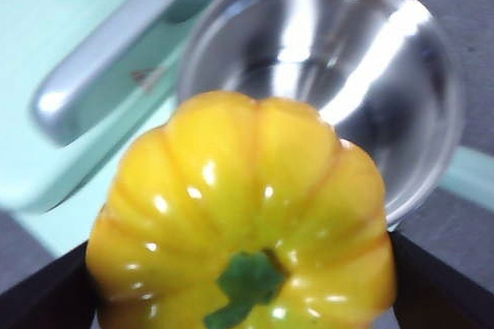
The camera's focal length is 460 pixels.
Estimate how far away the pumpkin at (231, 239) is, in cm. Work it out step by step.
Actual size ≈ 7.2 cm
Endpoints: (90, 239), (388, 239)
Size in the image = 388 - 90 = 298 px
Depth = focal length · actual size / size in the image = 460 · 7.2 / 298 = 11.1 cm
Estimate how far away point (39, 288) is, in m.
0.09
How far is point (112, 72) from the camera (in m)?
0.28
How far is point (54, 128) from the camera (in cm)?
26.9
